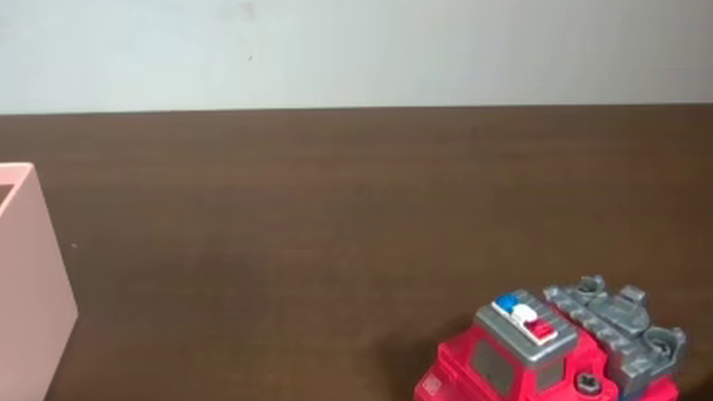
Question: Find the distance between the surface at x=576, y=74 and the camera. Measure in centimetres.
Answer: 61.1 centimeters

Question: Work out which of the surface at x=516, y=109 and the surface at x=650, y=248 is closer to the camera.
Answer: the surface at x=650, y=248

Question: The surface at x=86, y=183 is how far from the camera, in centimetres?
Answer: 49.2 centimeters

